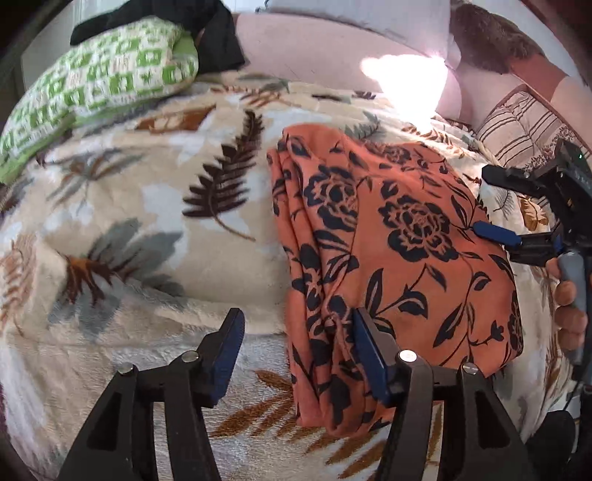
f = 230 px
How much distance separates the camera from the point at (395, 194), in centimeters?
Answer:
about 17.3 cm
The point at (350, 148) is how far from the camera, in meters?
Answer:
about 0.203 m
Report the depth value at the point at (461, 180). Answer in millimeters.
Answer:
about 220 mm
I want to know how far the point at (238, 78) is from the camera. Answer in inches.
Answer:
about 13.4 in
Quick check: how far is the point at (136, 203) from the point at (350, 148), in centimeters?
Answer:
about 22.1 cm
